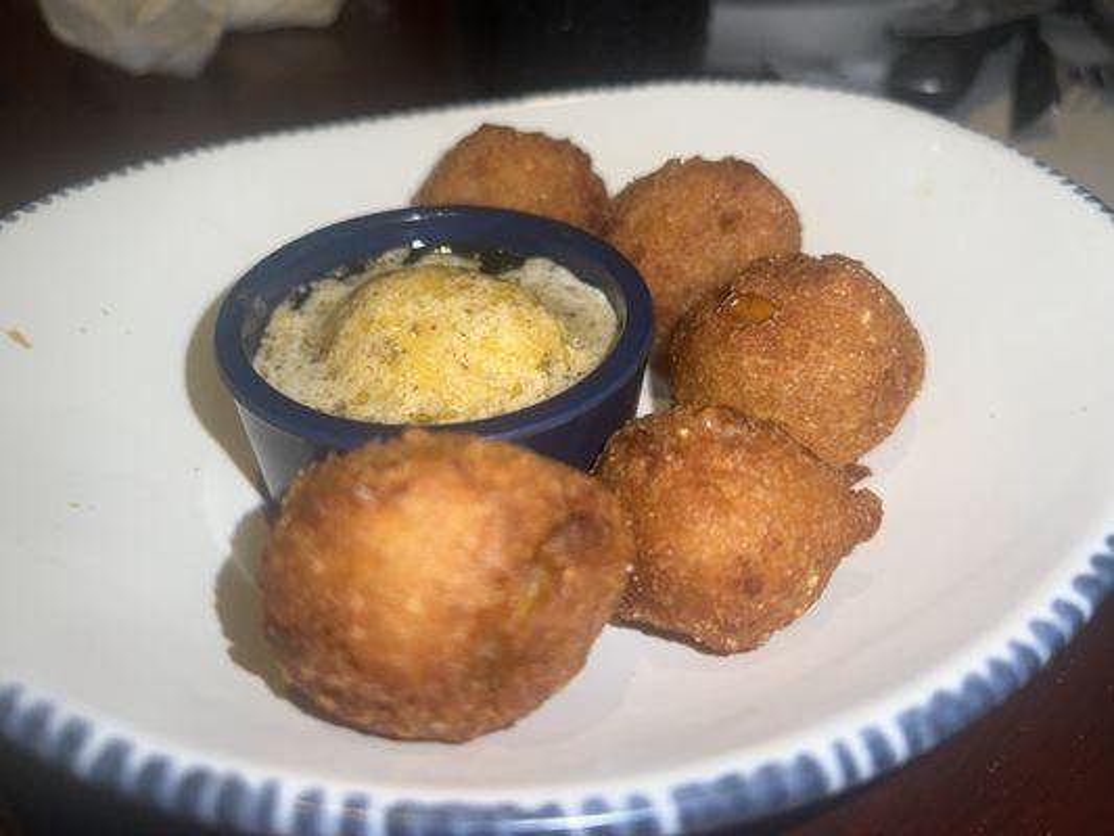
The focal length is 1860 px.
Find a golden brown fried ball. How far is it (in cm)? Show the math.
Pixel: (442, 582)
Edge pixels: (266, 615), (630, 544)
Apparent size = √((630 - 266)² + (615 - 544)²) = 371 px
Physical size ≈ 4.8 cm
Distance = focal length × physical size / apparent size = 1860 × 4.8 / 371 = 24.1 cm
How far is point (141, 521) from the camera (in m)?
0.30
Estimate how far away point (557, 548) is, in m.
0.24
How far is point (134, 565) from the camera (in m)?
0.29
